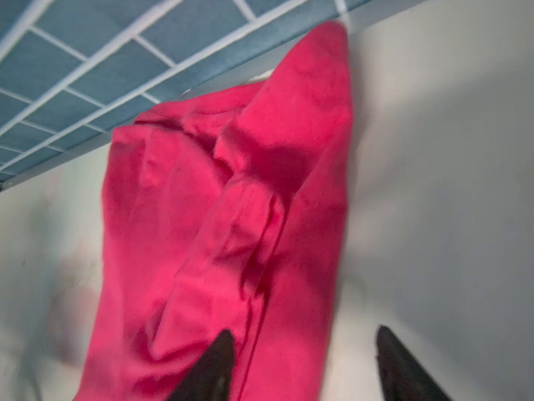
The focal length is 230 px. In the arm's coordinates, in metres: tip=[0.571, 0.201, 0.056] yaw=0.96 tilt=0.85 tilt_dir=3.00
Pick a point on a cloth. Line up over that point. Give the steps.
Cloth: pixel (262, 272)
Spot straight below the gripper: (313, 330)
Error right in the image ≈ -0.023 m
Error up in the image ≈ 0.024 m
Image right, in the arm's axes = (cos(yaw), sin(yaw)) = (cos(0.96), sin(0.96)) = (0.574, 0.819)
Image up, in the arm's axes = (-sin(yaw), cos(yaw)) = (-0.819, 0.574)
Move = error right * image right + error up * image up = -0.023 * (0.574, 0.819) + 0.024 * (-0.819, 0.574) = (-0.033, -0.005) m
Target = tip + move = (0.571, 0.201) + (-0.033, -0.005) = (0.538, 0.196) m
Distance to move = sqrt((-0.033)^2 + (-0.005)^2) = 0.033 m
Lined up before the move (within 0.02 m)? 0.033 >= 0.02, so no
